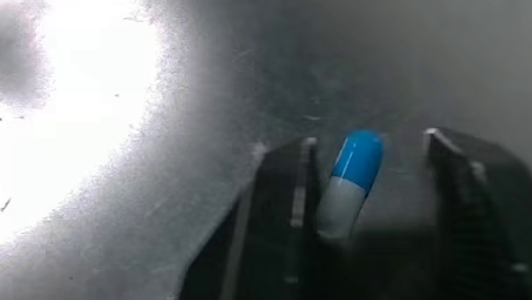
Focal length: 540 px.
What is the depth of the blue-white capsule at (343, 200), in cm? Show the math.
Physical size ~ 2.3 cm
Edges: (328, 239), (370, 131)
Size in pixels = sqrt((370 - 328)**2 + (239 - 131)**2) = 116 px
Distance from the camera = focal length * physical size / size in pixels = 540 * 2.3 / 116 = 10.7 cm
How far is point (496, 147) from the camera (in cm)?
9.4
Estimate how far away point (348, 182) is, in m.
0.099
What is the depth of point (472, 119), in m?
0.107
